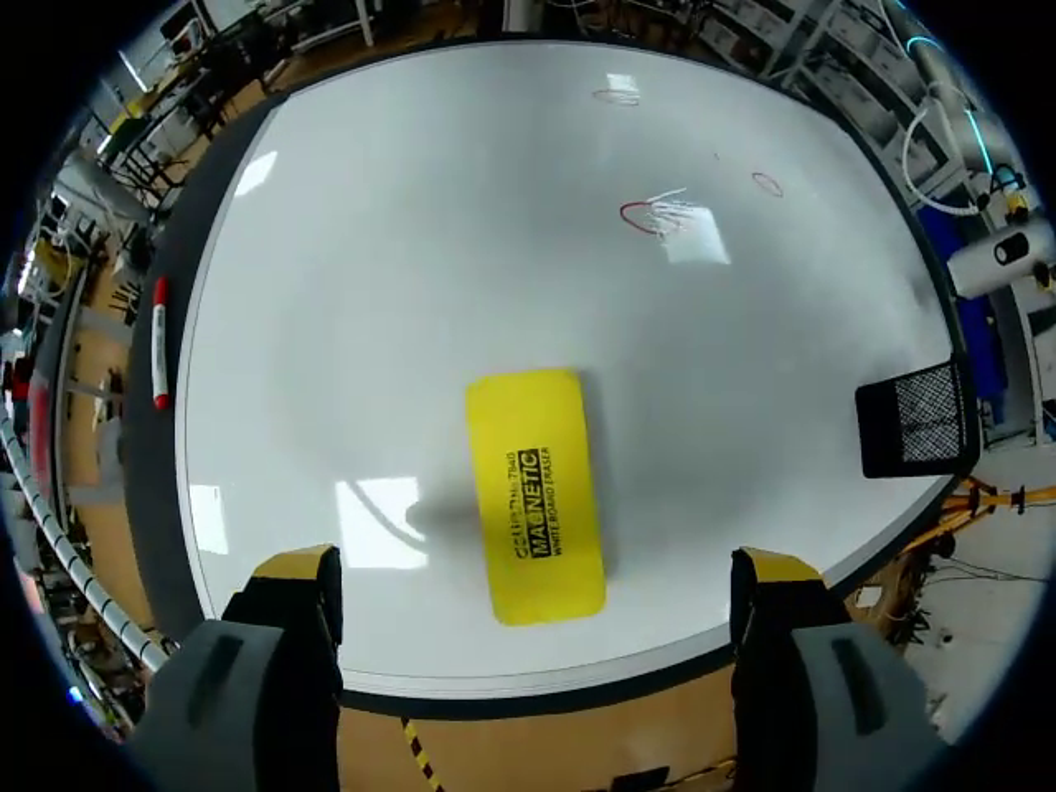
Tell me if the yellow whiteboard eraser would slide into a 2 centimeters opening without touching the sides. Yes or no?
No

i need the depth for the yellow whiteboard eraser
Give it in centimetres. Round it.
Approx. 14 centimeters

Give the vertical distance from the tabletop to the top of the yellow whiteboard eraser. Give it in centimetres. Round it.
Approx. 3 centimeters

